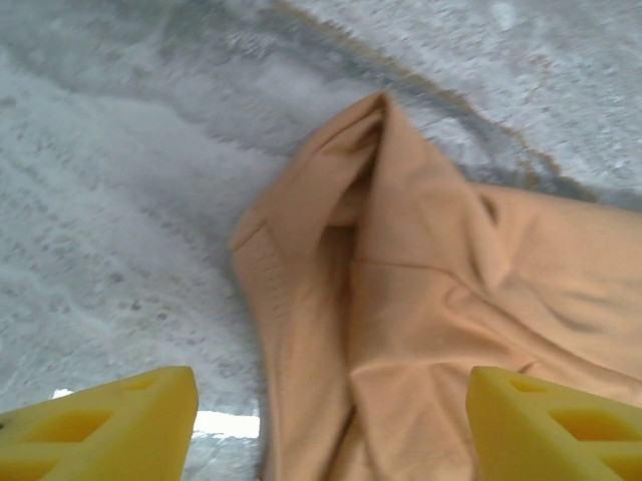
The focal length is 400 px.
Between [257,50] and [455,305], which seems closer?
[257,50]

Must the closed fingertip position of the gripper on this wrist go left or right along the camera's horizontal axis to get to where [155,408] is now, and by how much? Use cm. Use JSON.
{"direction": "left", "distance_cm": 3.4}

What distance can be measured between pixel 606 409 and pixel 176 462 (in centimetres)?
8.6

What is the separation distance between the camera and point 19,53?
4.10 inches

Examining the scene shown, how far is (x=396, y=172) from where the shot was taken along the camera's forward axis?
125 mm

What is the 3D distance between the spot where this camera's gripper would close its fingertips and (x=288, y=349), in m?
0.04

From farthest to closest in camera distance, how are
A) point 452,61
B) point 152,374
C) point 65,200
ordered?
1. point 452,61
2. point 65,200
3. point 152,374

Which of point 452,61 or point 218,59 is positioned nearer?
point 218,59

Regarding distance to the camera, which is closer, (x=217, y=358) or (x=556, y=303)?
(x=217, y=358)

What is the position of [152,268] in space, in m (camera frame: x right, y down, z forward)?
(-0.052, 0.008, 0.119)

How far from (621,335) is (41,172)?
21.2 centimetres

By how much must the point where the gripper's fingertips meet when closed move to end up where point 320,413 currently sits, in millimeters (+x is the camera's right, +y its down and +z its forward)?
(-3, 25, 45)

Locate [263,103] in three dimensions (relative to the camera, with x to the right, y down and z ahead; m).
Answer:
(-0.020, -0.043, 0.123)

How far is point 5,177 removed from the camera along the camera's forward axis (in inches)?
4.17

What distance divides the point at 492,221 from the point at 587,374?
0.261 feet

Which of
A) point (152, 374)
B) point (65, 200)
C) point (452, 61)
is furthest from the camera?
point (452, 61)

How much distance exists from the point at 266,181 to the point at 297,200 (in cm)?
1.4

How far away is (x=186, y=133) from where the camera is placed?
118 mm

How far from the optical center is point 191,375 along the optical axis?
0.301 feet

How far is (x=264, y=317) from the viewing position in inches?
4.93

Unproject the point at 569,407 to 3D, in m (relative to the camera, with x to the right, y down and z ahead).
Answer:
(0.044, 0.030, 0.070)

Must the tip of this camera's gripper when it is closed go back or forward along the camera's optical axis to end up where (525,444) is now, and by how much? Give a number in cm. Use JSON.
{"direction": "back", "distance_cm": 2.5}

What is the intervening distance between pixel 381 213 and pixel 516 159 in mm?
67

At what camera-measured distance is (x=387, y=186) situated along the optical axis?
0.408 feet

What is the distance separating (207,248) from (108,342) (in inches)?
1.59

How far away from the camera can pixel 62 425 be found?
2.75 inches

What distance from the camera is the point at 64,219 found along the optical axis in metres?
0.11
